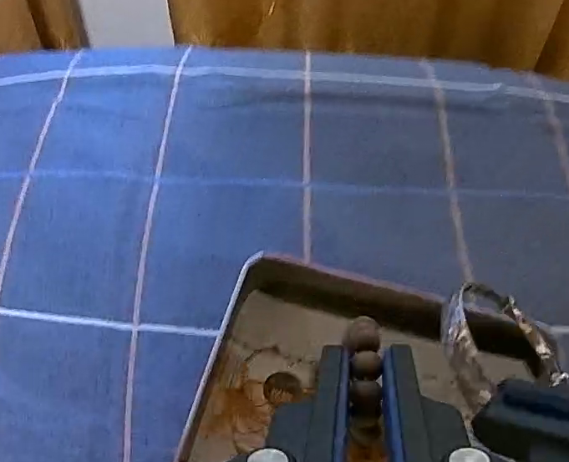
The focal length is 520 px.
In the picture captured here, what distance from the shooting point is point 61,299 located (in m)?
0.264

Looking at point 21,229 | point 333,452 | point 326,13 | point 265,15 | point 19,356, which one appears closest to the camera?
point 333,452

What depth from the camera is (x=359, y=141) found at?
317 mm

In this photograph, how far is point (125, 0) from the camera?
744 millimetres

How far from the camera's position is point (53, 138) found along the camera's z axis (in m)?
0.321

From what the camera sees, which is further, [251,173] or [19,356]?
[251,173]

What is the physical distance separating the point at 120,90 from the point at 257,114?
10.2 cm

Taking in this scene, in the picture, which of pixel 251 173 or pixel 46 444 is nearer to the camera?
pixel 46 444

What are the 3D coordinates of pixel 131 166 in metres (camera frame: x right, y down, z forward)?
(-0.096, -0.039, 0.308)

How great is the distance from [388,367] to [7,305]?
9.34 inches

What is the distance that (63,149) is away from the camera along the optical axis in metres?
0.316

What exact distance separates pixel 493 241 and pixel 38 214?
0.275 meters

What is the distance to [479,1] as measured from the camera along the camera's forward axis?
672 mm

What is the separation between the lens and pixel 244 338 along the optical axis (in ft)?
0.820

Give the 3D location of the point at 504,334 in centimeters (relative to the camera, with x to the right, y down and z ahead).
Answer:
(10.3, 5.0, 22.4)

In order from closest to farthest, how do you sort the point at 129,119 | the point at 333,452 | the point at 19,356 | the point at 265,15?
the point at 333,452 < the point at 19,356 < the point at 129,119 < the point at 265,15

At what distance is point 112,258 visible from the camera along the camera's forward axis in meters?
0.277

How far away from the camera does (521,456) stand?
12.4 cm

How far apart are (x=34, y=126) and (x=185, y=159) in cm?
12.0

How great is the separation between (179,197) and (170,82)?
9.5 cm

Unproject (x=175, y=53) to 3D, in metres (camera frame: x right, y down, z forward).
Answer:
(-0.084, -0.130, 0.359)

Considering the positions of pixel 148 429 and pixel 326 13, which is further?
pixel 326 13

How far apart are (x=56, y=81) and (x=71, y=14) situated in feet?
1.507
